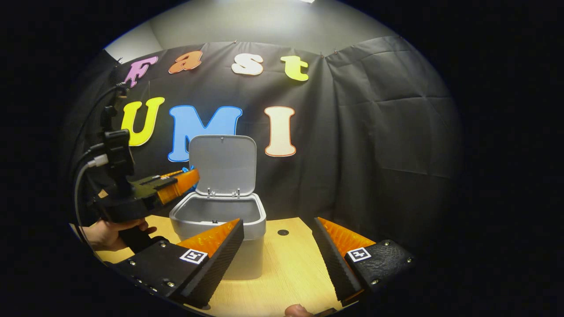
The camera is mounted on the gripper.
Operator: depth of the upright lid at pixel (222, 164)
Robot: 38.1 cm.
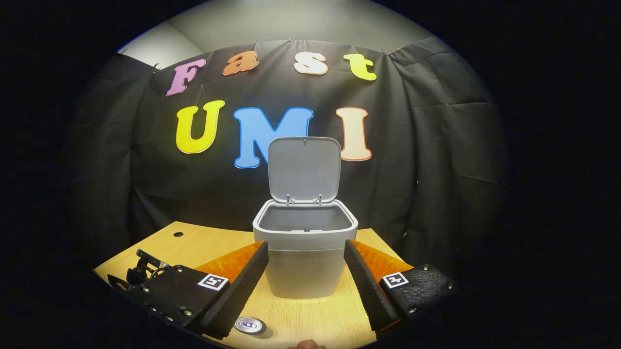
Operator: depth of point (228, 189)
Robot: 64.4 cm.
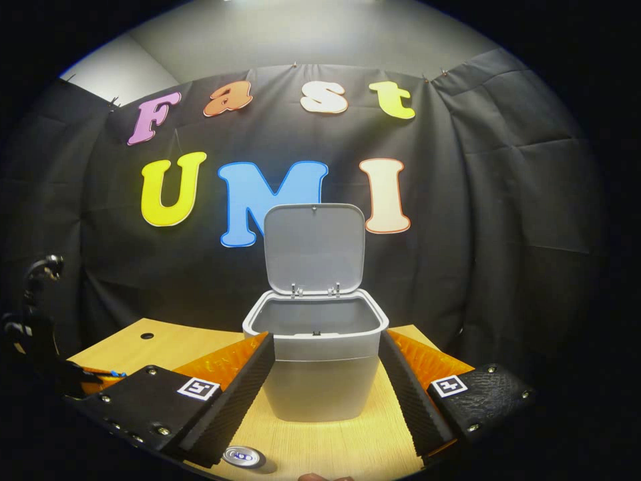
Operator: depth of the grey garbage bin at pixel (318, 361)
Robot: 22.9 cm.
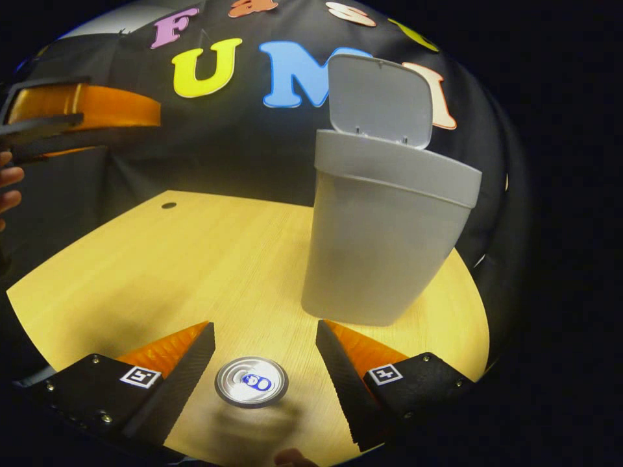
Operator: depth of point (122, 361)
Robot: 4.9 cm.
